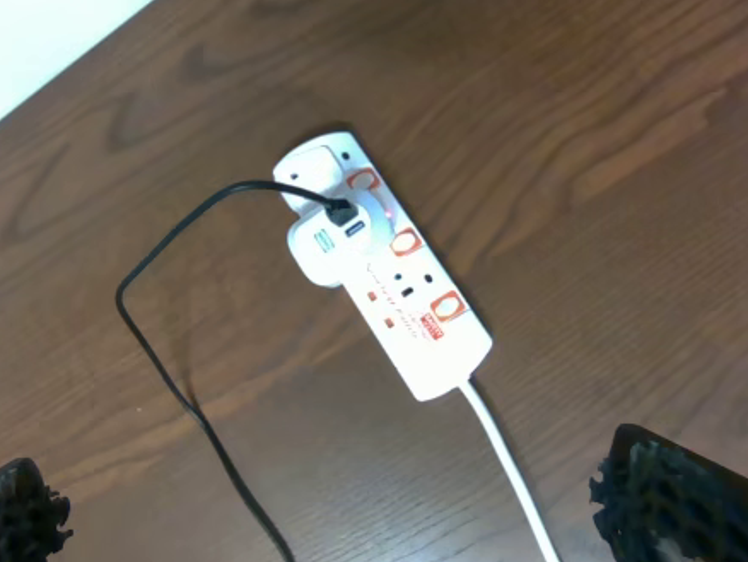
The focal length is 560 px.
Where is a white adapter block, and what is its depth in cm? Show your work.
Position in the image: (374, 258)
Edge pixels: (292, 150), (455, 386)
Span in the image = sqrt((455 - 292)^2 + (386 - 150)^2) = 287 px
Actual span ≈ 20.8 cm
Distance = focal length * actual span / span in the image = 560 * 20.8 / 287 = 40.6 cm
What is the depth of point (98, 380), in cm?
47.1
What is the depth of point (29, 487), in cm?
9.3
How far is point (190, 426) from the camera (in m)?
0.45
